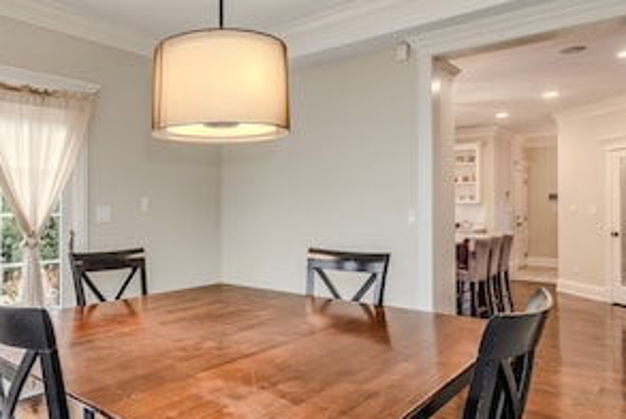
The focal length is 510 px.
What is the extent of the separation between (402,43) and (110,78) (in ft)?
6.60

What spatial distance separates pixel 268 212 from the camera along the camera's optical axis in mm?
4187

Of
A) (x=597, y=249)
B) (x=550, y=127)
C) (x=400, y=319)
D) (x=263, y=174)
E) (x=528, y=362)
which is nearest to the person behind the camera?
(x=528, y=362)

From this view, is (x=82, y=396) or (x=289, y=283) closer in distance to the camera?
(x=82, y=396)

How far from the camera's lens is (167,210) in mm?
3895

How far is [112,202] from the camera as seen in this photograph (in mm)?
3443

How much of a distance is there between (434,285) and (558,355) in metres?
1.78

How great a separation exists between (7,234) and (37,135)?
0.64m

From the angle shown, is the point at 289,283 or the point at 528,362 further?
the point at 289,283

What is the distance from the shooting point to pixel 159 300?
2222 millimetres

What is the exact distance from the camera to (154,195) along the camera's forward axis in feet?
12.4

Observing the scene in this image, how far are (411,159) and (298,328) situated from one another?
6.45ft

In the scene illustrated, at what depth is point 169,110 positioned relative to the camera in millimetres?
1619

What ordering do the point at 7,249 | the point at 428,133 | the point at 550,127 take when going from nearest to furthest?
1. the point at 7,249
2. the point at 428,133
3. the point at 550,127

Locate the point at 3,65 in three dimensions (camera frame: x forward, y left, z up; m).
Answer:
(2.72, 1.86, 0.87)

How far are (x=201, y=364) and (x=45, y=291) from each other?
84.0 inches

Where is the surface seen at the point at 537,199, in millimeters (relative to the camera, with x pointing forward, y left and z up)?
(10039, -3700, 192)

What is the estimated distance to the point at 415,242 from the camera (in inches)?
139

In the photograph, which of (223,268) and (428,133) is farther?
(223,268)

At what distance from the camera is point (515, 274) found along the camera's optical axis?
9491 millimetres

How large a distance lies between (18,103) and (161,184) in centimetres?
129

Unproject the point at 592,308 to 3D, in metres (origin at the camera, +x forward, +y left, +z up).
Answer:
(6.74, -3.04, -1.12)

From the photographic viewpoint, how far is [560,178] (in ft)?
25.9
